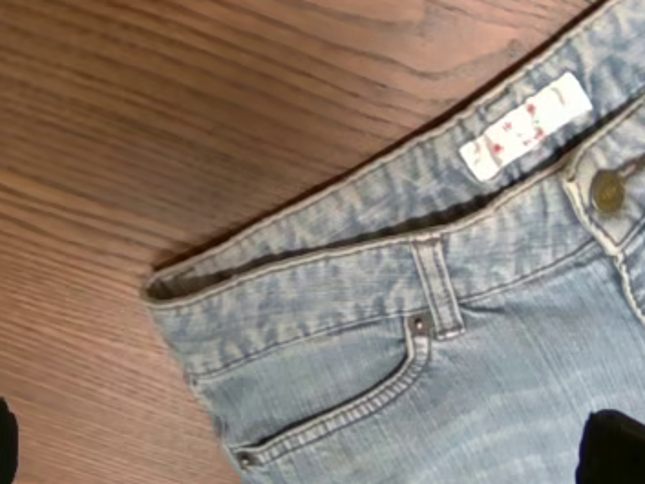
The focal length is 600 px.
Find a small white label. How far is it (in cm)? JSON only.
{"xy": [549, 110], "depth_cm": 23.5}
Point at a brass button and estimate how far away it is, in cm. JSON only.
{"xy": [605, 190], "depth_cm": 24.7}
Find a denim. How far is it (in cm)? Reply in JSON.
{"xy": [406, 331], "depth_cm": 27.4}
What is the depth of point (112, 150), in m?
0.244
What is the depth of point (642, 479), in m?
0.079
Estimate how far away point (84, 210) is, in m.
0.254
